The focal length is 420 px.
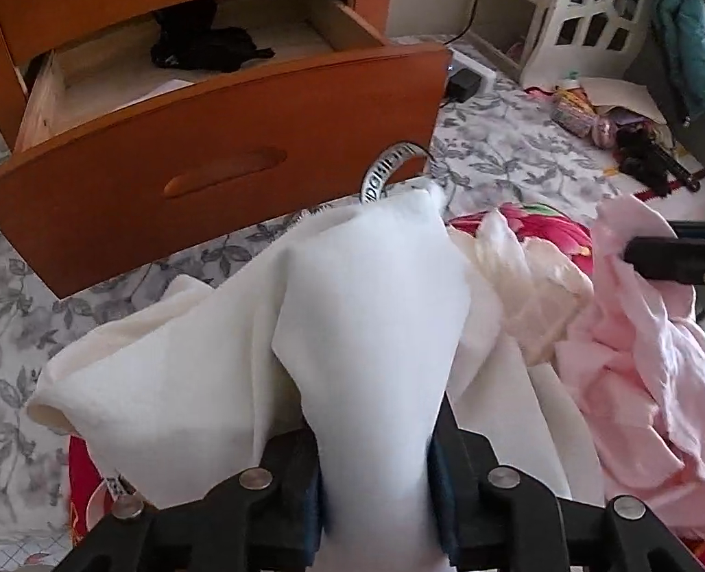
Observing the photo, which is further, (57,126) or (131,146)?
(57,126)

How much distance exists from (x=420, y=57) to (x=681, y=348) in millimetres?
262

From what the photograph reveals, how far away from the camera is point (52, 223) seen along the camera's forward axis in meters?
0.251

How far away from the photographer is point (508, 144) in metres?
0.629

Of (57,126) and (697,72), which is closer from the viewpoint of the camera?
(57,126)

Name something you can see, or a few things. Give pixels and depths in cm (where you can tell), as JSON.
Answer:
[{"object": "pink garment", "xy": [640, 370]}, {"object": "black garment", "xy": [205, 41], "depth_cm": 40.9}, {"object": "white lattice cabinet", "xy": [592, 0], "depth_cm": 60.1}]

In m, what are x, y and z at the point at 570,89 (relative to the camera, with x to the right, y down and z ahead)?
(0.444, -0.409, 0.715)

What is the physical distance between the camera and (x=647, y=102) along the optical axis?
68.8cm

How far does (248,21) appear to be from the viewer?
465 mm

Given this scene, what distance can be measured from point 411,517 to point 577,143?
2.526ft

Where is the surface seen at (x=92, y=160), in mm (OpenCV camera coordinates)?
(-173, -83, 233)

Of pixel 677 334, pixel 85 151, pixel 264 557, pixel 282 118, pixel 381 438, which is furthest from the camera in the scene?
pixel 282 118

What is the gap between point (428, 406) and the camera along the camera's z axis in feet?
0.317

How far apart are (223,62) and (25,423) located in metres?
0.470

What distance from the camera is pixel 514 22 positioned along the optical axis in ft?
2.748

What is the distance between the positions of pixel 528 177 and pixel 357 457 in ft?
1.996

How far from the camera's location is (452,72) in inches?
27.30

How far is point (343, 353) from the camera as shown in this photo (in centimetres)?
9.4
